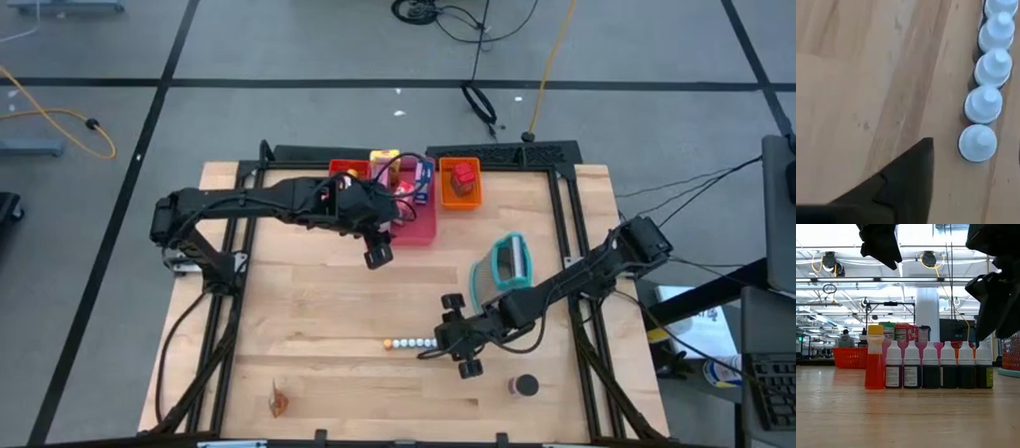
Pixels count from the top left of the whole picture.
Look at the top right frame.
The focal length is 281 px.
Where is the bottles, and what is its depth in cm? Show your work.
Location: (991, 56)
Endpoints: (991, 85), (995, 49)
Span in the image = sqrt((995 - 991)^2 + (85 - 49)^2) = 36 px
Physical span ≈ 1.7 cm
Distance = focal length * physical span / span in the image = 281 * 1.7 / 36 = 13.3 cm
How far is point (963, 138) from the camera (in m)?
0.127
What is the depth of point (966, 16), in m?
0.181
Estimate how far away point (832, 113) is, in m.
0.163
